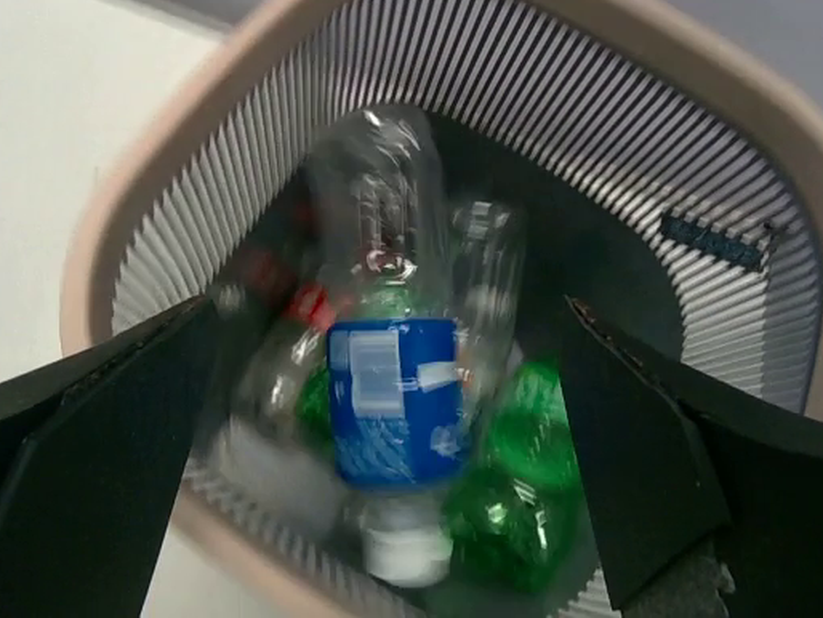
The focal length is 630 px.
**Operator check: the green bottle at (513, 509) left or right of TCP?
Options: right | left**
right

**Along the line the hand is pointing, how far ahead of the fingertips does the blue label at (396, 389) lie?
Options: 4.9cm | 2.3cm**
4.9cm

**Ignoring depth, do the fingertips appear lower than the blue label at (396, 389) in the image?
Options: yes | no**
no

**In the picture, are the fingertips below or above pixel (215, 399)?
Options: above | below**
above

